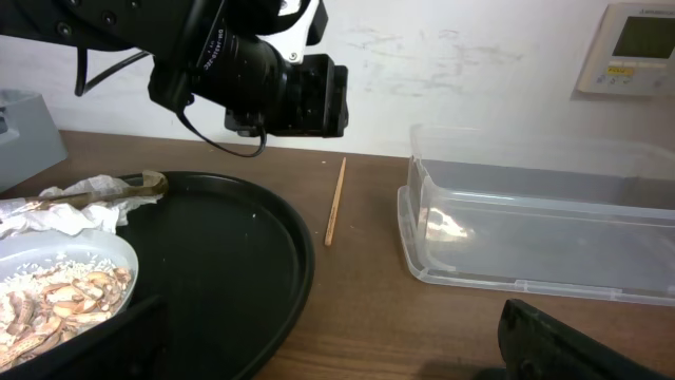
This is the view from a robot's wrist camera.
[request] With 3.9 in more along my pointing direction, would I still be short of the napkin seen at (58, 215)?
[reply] yes
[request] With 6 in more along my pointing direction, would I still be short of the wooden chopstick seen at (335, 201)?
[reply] yes
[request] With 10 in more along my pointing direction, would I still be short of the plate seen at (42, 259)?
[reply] no
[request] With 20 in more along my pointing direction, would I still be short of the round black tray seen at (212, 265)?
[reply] no
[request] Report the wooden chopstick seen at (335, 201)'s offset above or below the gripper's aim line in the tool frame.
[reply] down: 5.6 in
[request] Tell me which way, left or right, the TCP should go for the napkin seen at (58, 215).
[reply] left
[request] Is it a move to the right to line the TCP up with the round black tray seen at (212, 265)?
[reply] no
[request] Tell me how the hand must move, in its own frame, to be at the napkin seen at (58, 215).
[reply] left: 11.2 in, down: 3.9 in, forward: 9.1 in
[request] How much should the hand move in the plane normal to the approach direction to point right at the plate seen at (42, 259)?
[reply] left: 10.9 in, down: 4.8 in
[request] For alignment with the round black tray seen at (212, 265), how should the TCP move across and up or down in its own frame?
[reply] left: 5.0 in, down: 5.8 in
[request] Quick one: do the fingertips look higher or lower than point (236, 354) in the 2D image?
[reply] higher
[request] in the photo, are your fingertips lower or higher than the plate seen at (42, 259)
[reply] lower
